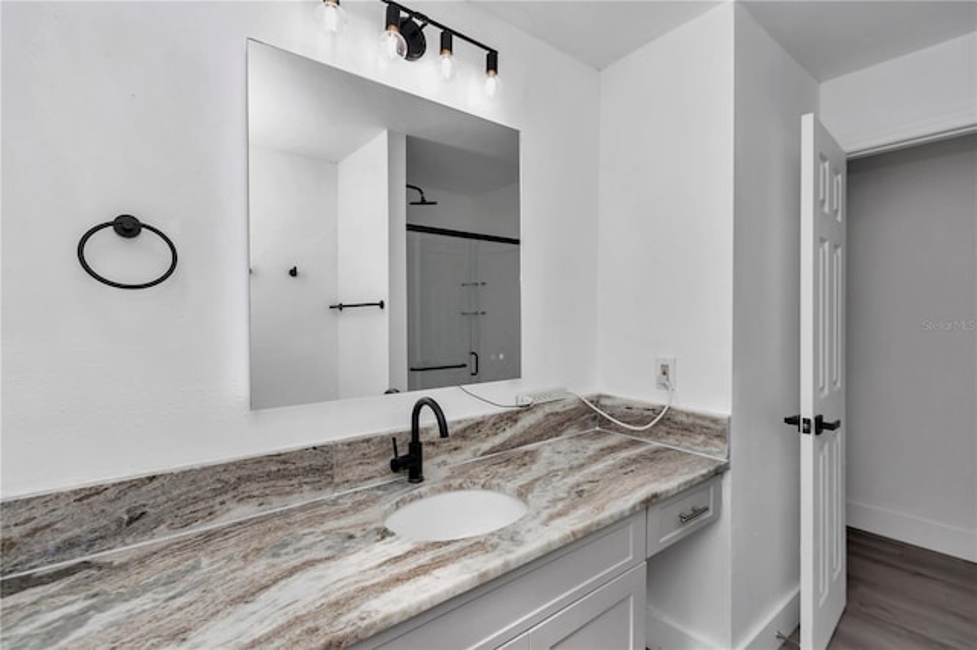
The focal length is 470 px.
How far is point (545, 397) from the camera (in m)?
1.80
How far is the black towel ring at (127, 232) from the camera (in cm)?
100.8
